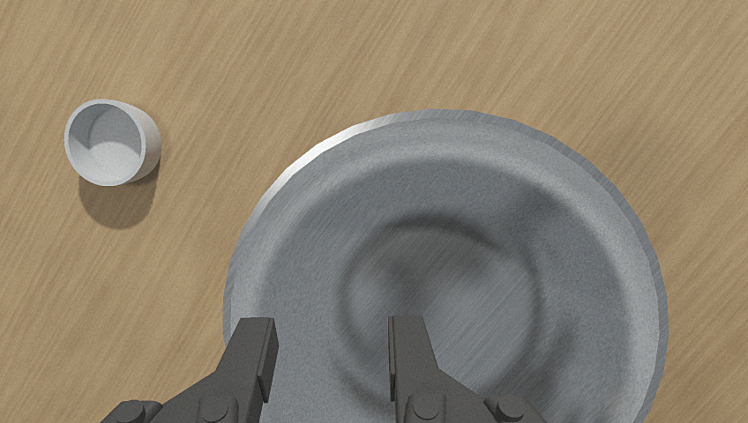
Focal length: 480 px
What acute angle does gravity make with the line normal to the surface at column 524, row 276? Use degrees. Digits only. 0
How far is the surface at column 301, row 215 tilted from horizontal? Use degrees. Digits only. 42
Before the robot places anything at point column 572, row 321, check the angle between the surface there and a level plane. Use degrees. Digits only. 34
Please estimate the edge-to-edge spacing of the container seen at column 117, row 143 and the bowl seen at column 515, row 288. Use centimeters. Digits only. 5.5
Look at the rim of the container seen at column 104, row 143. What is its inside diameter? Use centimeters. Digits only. 3.1
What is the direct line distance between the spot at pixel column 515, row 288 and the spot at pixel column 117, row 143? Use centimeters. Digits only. 17.3
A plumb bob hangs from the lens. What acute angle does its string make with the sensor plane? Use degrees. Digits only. 80
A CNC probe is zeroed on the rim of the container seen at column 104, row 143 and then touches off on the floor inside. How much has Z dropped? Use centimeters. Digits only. 1.0
